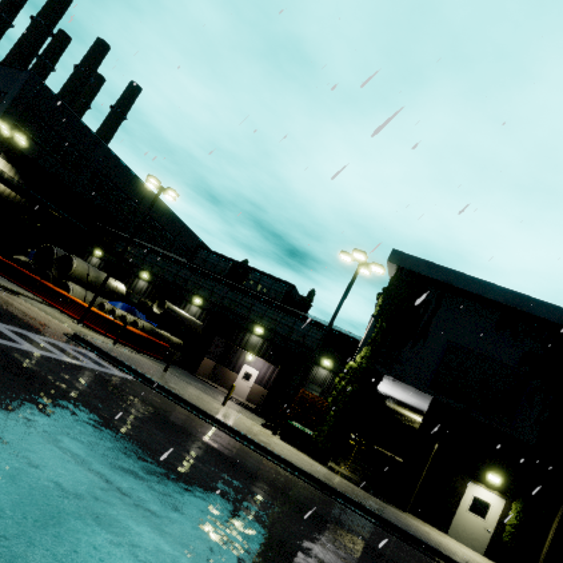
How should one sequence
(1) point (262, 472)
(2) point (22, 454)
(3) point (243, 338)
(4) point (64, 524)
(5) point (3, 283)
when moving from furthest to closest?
(3) point (243, 338) > (5) point (3, 283) > (1) point (262, 472) > (2) point (22, 454) > (4) point (64, 524)

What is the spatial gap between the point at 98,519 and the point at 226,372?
96.5 feet

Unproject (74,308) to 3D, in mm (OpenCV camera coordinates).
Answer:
(-12946, 1892, 27312)

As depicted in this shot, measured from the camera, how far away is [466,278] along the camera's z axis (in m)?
19.2

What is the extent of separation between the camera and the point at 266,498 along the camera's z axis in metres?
9.90

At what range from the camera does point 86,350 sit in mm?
18713

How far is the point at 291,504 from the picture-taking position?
1043 centimetres

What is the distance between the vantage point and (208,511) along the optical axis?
24.0ft

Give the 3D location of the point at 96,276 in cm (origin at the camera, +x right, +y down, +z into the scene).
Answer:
(-1376, -13, 3278)

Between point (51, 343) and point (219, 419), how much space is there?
22.4 ft

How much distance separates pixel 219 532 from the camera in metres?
6.64

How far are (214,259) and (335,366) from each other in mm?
16581

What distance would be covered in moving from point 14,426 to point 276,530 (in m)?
5.10

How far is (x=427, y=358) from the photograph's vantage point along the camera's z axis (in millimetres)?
19452

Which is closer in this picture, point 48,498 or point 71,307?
point 48,498

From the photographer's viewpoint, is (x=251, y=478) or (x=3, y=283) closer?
(x=251, y=478)

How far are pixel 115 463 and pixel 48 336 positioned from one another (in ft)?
38.4

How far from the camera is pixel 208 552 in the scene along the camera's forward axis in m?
5.79

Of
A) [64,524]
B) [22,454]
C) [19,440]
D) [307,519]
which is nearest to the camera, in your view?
[64,524]

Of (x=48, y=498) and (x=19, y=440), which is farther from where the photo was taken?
(x=19, y=440)

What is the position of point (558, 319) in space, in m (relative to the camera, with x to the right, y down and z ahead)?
(11.67, 1.67, 17.38)

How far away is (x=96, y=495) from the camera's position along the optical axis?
19.4ft

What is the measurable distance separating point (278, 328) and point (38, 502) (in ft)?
90.2
